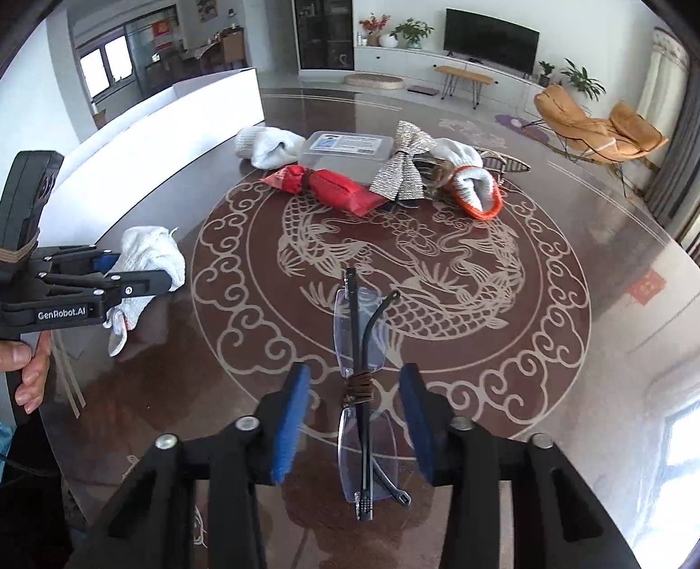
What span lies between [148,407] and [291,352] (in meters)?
0.12

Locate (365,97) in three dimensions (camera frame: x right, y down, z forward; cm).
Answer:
(3.1, -38.0, 47.2)

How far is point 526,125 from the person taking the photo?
1456 millimetres

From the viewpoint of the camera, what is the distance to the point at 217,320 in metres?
0.18

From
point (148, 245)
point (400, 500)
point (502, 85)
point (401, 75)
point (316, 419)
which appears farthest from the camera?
point (401, 75)

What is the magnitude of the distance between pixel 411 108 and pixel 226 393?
0.51m

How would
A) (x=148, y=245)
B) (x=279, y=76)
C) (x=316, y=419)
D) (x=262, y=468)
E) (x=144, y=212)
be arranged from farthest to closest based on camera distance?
1. (x=279, y=76)
2. (x=144, y=212)
3. (x=148, y=245)
4. (x=316, y=419)
5. (x=262, y=468)

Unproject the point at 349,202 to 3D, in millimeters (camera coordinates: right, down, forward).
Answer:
(-1, -67, 220)

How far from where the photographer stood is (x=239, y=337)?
0.17 meters

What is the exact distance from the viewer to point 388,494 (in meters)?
0.11

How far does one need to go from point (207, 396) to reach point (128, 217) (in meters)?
0.29

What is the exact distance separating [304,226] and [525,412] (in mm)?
219

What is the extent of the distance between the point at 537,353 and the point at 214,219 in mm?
303

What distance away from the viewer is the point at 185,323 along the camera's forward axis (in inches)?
7.14

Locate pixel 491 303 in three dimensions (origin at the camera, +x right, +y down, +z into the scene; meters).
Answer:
(0.101, 0.013, 0.182)

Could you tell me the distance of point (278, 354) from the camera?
0.17 meters

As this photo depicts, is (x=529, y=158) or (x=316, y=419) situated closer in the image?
(x=316, y=419)

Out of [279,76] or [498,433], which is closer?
[498,433]

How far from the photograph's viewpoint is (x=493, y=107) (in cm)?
192.1

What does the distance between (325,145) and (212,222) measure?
13.6cm

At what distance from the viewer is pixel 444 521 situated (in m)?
0.10

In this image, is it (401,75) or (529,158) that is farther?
(401,75)

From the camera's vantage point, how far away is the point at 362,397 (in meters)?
0.13
